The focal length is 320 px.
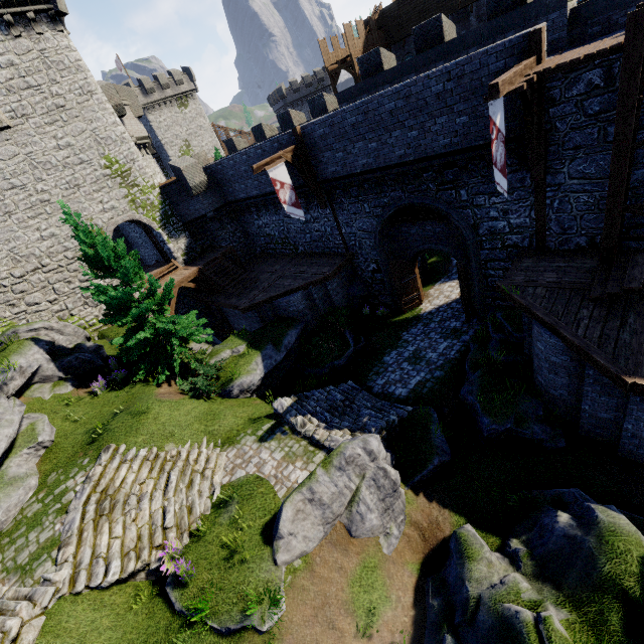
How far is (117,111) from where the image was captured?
21.9 m

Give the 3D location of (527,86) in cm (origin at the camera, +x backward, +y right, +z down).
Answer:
(-884, 565, -648)

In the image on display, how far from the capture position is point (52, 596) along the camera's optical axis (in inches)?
290

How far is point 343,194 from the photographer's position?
16922 mm

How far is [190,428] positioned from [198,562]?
15.7 ft

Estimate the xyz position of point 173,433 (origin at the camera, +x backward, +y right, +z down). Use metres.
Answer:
(-11.70, -5.39, 4.04)

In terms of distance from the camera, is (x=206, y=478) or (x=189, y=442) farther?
(x=189, y=442)

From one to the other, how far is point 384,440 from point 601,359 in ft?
22.3

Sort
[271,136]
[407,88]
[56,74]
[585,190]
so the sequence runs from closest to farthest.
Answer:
[585,190]
[407,88]
[56,74]
[271,136]

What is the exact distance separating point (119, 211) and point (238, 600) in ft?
68.2

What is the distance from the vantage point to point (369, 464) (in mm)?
9242

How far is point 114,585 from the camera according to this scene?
802cm

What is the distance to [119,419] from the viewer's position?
465 inches

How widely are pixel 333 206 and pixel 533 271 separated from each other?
10.4m

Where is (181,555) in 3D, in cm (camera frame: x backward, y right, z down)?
(-845, -369, 614)

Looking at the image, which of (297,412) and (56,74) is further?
(56,74)

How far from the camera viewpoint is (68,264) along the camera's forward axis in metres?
18.1

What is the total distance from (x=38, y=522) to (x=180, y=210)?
733 inches

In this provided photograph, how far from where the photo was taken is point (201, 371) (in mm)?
14047

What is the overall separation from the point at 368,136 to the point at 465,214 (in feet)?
17.2

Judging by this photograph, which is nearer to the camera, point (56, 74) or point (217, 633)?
point (217, 633)

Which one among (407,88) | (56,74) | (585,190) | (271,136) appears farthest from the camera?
(271,136)

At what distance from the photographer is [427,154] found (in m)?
12.5
